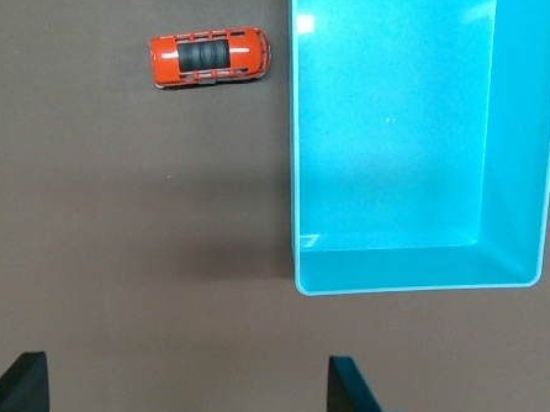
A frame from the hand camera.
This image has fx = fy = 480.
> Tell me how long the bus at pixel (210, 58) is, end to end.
I'd say 120 mm.
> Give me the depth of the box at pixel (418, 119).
It's 526 mm away.
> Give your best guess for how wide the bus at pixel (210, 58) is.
49 mm, roughly.
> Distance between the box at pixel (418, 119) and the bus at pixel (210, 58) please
Approximately 241 mm.
